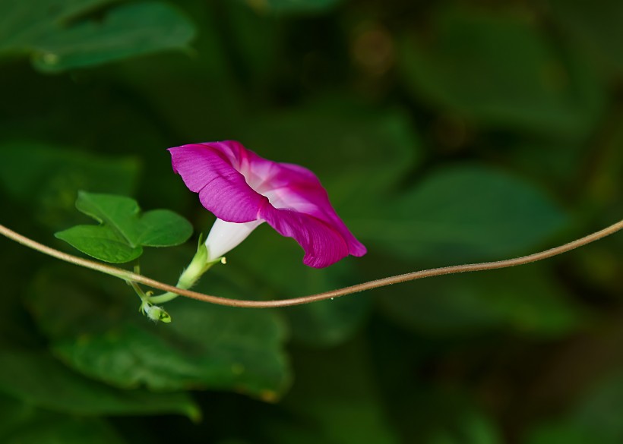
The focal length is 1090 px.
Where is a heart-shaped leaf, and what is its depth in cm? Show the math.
Position in the image: (123, 228)
Edges: (58, 232), (191, 231)
Size in the image = √((191 − 58)² + (232 − 231)²) = 133 px
Real size ≈ 3.3 cm
Depth = focal length × real size / size in the image = 1090 × 3.3 / 133 = 27.0 cm
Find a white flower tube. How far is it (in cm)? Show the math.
Position in the image: (227, 237)
Edges: (207, 249), (261, 219)
Size in the image = √((261 − 207)² + (249 − 219)²) = 62 px
Real size ≈ 1.5 cm
Depth = focal length × real size / size in the image = 1090 × 1.5 / 62 = 26.4 cm
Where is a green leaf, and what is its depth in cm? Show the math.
Position in the image: (160, 347)
Edges: (33, 311), (286, 366)
Size in the image = √((286 − 33)² + (366 − 311)²) = 259 px
Real size ≈ 8.1 cm
Depth = focal length × real size / size in the image = 1090 × 8.1 / 259 = 34.1 cm
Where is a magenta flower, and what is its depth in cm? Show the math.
Position in the image: (263, 201)
Edges: (169, 149), (365, 251)
Size in the image = √((365 − 169)² + (251 − 149)²) = 221 px
Real size ≈ 5.3 cm
Depth = focal length × real size / size in the image = 1090 × 5.3 / 221 = 26.1 cm
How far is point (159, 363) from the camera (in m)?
0.33
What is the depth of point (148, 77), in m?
0.46
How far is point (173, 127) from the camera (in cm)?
45.7
